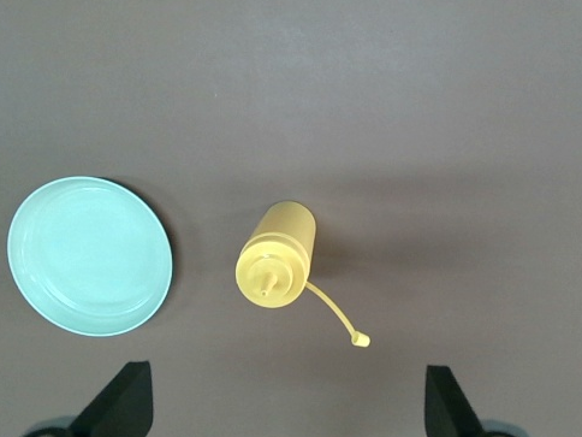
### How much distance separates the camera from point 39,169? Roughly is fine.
Approx. 58 centimetres.

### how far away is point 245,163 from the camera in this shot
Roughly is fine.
Approx. 55 centimetres.

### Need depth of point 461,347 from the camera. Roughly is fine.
Approx. 58 centimetres.

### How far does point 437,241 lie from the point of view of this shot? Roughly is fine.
Approx. 55 centimetres.

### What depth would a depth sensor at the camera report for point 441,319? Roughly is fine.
Approx. 57 centimetres.

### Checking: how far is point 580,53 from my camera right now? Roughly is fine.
Approx. 48 centimetres.

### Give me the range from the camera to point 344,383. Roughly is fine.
Approx. 61 centimetres.

